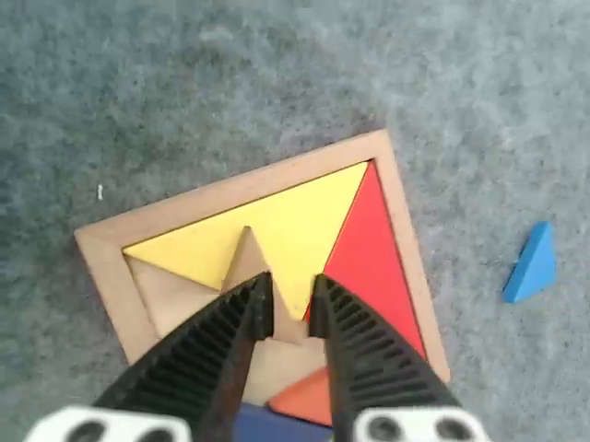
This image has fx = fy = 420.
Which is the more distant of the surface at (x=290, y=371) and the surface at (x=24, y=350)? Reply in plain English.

That's the surface at (x=290, y=371).

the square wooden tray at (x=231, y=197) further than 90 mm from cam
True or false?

true

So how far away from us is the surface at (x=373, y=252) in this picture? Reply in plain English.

177 mm or so.

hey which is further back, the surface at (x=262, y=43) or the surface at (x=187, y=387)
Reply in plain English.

The surface at (x=262, y=43) is the farther one.

